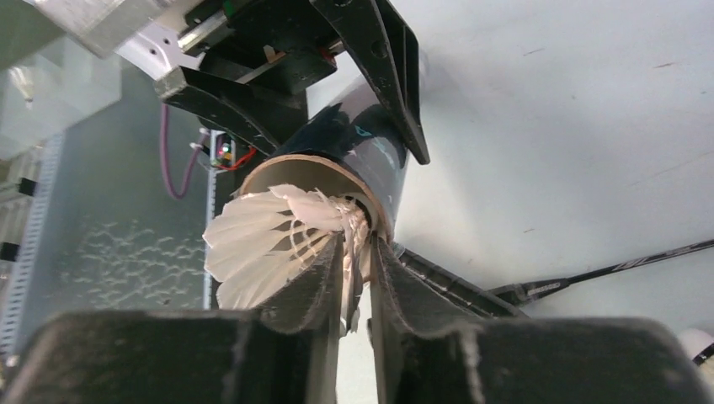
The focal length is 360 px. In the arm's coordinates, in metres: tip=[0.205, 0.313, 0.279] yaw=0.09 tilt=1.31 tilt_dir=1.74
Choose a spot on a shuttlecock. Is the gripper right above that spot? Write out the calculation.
Shuttlecock: at (266, 237)
Spot straight below the gripper: (356, 243)
Error right in the image: about -0.039 m
Error up in the image: about 0.005 m
Image right, in the arm's axes = (cos(yaw), sin(yaw)) = (cos(0.09), sin(0.09)) = (0.996, 0.090)
Image up, in the arm's axes = (-sin(yaw), cos(yaw)) = (-0.090, 0.996)
Move = error right * image right + error up * image up = -0.039 * (0.996, 0.090) + 0.005 * (-0.090, 0.996) = (-0.039, 0.001) m
Goal = tip + move = (0.205, 0.313) + (-0.039, 0.001) = (0.166, 0.314) m
Length of the move = sqrt((-0.039)^2 + 0.001^2) = 0.039 m
Lined up (within 0.02 m)? 0.039 >= 0.02, so no
